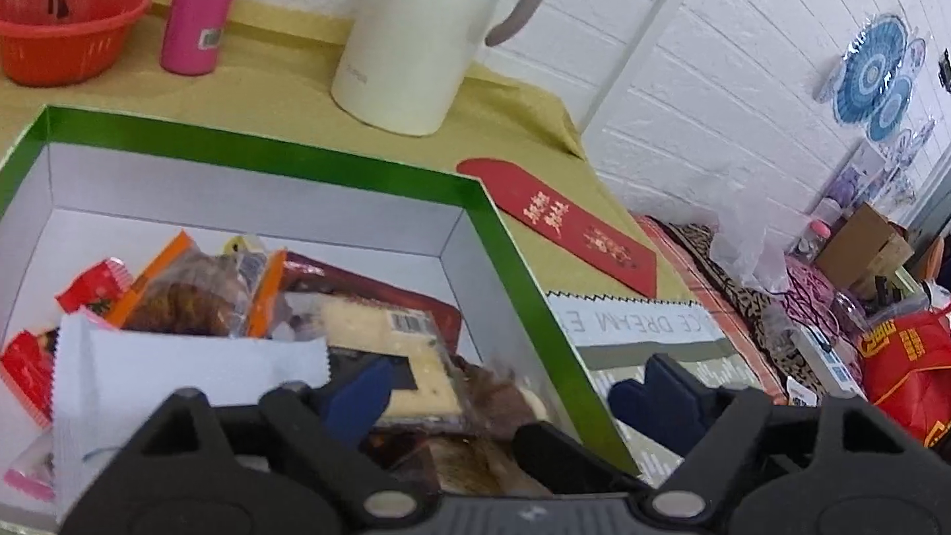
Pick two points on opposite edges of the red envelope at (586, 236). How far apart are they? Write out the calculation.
Real span ≈ 23.2 cm
Edge pixels: (465, 160), (656, 280)
Apparent span = sqrt((656 - 465)^2 + (280 - 160)^2) = 226 px
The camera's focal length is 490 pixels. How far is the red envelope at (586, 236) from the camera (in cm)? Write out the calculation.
Distance from the camera = focal length * real span / apparent span = 490 * 23.2 / 226 = 50.3 cm
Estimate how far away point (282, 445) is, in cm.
7.5
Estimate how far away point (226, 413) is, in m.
0.080
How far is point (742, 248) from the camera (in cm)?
82.2
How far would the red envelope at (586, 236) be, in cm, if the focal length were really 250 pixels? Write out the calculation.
Distance from the camera = focal length * real span / apparent span = 250 * 23.2 / 226 = 25.7 cm
